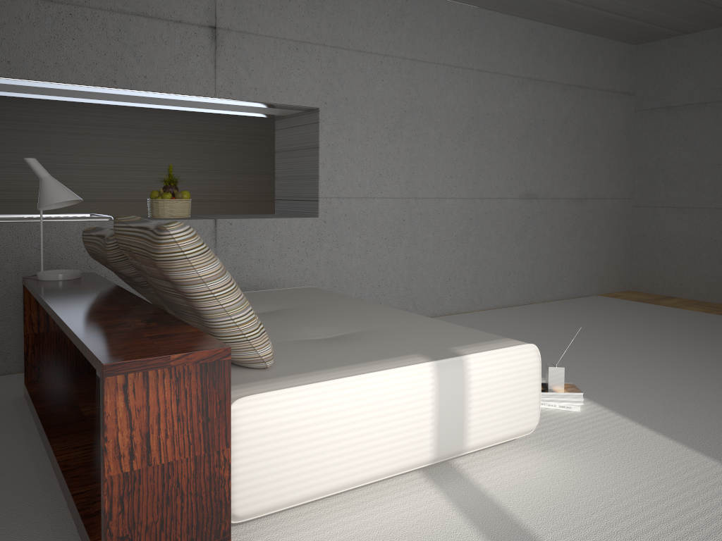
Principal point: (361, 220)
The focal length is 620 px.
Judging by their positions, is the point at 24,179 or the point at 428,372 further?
the point at 24,179

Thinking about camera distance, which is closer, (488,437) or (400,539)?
(400,539)

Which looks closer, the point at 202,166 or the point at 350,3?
the point at 350,3

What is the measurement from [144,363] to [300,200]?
3862 millimetres

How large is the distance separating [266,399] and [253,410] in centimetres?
6

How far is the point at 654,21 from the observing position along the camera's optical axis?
22.5ft

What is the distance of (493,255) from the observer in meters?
6.66

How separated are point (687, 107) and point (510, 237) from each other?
2.79 m

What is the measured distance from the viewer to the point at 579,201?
7418 mm

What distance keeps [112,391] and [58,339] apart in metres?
2.24

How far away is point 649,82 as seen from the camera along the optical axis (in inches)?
306

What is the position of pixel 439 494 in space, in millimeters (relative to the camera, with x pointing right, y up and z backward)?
(320, -1118, -2539)

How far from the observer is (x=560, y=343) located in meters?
5.15

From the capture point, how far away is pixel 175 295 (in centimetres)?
247

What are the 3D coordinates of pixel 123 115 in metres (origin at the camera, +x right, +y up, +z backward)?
(-3.20, 1.41, -8.40)

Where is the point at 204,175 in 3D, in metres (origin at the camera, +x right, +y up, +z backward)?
(-2.28, 0.66, -9.06)

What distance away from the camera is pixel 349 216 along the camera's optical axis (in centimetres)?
562

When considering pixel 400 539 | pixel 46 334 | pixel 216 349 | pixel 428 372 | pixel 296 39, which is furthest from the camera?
pixel 296 39

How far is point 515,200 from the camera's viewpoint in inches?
268

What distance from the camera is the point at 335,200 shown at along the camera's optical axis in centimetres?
553

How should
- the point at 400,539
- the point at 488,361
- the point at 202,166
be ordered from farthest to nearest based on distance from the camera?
1. the point at 202,166
2. the point at 488,361
3. the point at 400,539

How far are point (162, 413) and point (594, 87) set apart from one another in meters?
6.87

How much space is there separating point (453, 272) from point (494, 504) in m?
3.95
